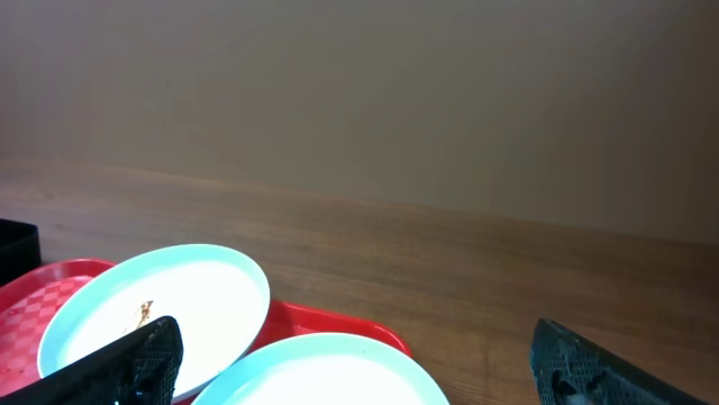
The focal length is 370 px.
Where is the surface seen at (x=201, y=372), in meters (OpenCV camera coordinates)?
(-0.124, 0.137, 0.290)

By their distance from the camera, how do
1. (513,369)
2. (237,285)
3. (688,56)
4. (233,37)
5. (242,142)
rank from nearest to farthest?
(513,369) → (237,285) → (688,56) → (233,37) → (242,142)

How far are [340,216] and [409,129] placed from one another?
177 millimetres

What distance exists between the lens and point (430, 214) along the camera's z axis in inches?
23.80

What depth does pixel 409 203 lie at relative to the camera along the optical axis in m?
0.635

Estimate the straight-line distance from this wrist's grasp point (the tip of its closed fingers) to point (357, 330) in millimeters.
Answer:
255

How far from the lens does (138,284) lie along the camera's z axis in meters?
0.364

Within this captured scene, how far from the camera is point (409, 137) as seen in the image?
0.589m

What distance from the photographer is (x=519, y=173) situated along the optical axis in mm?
575

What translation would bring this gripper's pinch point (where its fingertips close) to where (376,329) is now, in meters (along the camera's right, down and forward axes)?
(0.019, 0.082, 0.239)

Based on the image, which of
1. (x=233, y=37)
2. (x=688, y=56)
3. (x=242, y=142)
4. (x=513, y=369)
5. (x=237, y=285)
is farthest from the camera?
(x=242, y=142)

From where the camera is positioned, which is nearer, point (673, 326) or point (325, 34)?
point (673, 326)

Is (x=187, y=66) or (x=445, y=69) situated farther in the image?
(x=187, y=66)

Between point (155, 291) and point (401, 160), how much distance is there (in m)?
0.402

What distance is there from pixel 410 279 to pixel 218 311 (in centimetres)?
21.7

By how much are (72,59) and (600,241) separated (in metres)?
0.952

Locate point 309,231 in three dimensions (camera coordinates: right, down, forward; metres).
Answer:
(-0.068, 0.044, 0.535)

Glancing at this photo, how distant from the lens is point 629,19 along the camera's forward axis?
469mm

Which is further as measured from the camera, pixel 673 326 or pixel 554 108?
pixel 554 108

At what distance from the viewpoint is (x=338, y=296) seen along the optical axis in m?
0.404

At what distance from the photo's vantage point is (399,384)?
0.922ft

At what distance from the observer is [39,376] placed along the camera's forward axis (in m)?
0.288

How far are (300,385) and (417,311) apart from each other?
15.3 cm

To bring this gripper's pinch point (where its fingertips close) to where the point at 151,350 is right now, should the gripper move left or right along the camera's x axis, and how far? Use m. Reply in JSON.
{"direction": "left", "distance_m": 0.046}

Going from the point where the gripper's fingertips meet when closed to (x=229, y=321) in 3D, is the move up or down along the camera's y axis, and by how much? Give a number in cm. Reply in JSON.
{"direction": "down", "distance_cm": 7.6}

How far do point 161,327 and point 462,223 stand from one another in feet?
1.783

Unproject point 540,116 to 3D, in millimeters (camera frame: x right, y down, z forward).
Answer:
(273, -125, 536)
